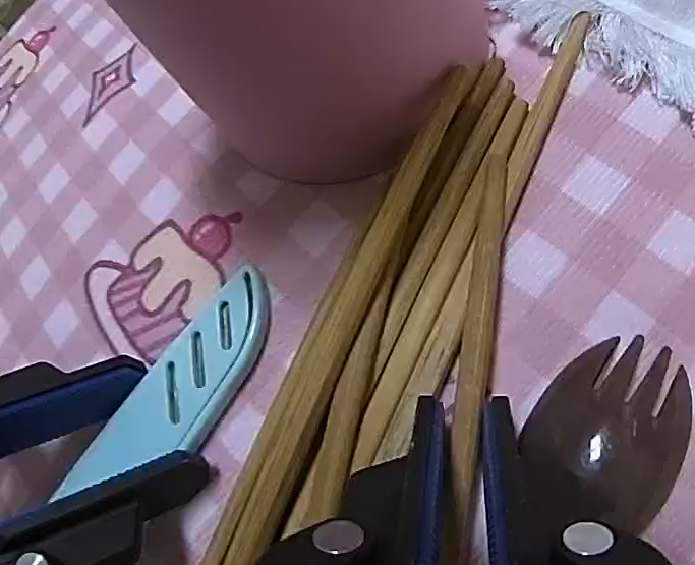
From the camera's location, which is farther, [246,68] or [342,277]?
[342,277]

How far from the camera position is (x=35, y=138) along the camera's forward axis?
216 mm

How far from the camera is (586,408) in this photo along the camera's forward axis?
11.9 centimetres

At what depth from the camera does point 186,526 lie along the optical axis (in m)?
0.14

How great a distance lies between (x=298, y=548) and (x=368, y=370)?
59 mm

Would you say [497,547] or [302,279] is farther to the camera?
[302,279]

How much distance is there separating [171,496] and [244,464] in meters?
0.02

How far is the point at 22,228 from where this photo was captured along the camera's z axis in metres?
0.20

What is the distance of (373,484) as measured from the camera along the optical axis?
9.6cm

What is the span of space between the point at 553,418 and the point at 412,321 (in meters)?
0.04

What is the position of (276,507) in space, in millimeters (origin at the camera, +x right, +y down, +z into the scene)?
(-17, 49, 132)

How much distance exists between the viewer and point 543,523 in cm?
8.2

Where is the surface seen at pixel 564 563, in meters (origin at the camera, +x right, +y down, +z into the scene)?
(0.027, 0.037, 0.073)

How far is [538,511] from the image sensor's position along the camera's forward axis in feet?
0.28

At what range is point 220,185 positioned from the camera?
17.3 centimetres

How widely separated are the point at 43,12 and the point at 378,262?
0.23 metres

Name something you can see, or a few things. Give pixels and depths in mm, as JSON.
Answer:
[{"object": "single wooden chopstick", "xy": [473, 336], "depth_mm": 130}, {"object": "dark wooden spork", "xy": [611, 428], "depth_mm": 116}]

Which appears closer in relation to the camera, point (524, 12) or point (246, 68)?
point (246, 68)
